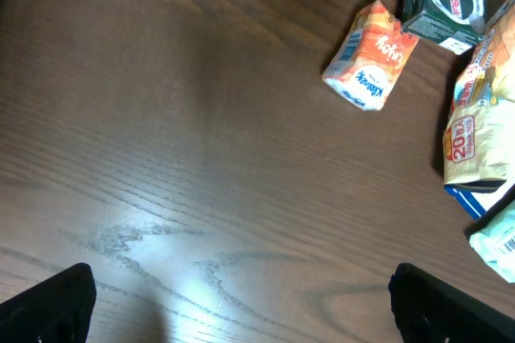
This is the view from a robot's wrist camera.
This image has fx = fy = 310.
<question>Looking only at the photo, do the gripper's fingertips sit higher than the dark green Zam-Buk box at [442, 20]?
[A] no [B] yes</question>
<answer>A</answer>
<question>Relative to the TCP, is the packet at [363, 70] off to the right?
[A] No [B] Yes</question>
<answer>B</answer>
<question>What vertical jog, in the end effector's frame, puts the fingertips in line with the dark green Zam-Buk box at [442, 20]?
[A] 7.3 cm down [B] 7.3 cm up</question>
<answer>B</answer>
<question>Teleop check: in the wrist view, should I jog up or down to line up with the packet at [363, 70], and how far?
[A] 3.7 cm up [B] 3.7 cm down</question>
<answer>A</answer>
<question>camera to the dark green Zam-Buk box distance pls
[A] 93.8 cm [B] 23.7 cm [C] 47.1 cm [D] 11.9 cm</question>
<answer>B</answer>
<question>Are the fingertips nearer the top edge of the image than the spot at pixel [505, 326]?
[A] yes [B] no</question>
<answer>A</answer>
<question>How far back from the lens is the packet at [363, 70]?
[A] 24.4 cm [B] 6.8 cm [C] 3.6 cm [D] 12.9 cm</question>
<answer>A</answer>
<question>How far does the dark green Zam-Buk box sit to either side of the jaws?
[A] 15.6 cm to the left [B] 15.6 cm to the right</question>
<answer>B</answer>
